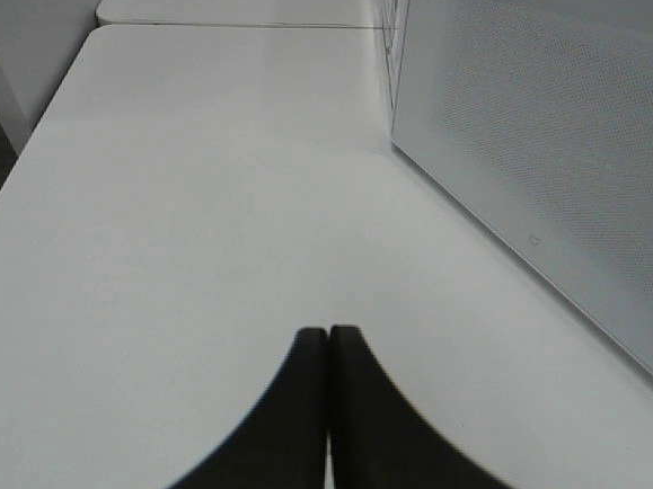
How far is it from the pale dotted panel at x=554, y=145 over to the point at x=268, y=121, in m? approximately 0.304 m
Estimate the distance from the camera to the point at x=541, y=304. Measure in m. approximately 0.431 m
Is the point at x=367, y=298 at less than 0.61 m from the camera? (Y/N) Y
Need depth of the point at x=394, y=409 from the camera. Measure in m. approximately 0.085 m
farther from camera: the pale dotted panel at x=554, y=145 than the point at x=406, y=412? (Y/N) Y
